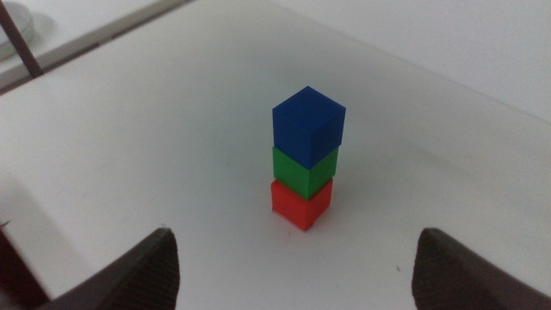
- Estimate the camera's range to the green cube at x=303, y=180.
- It's about 38.8 cm away.
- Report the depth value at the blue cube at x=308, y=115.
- It's roughly 35.0 cm from the lens.
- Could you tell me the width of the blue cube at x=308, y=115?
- 7.2 cm wide.
